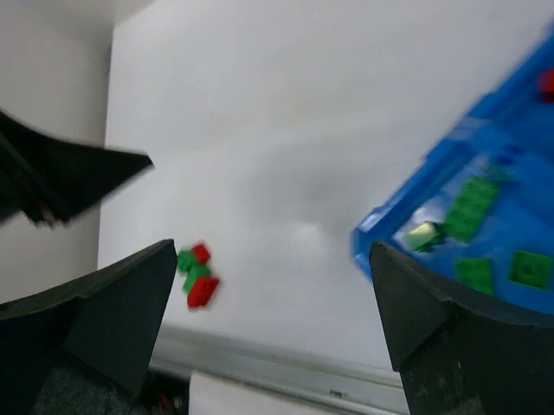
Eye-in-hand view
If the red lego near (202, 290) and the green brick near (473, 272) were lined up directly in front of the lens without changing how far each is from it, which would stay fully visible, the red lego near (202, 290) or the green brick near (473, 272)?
The green brick
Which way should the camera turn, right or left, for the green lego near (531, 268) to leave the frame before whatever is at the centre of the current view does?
Left
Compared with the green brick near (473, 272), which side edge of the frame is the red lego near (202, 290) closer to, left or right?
Left
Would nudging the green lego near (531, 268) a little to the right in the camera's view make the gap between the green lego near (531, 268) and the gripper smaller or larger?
Larger
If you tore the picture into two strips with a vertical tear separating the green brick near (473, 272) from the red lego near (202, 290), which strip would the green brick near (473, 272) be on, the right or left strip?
Right
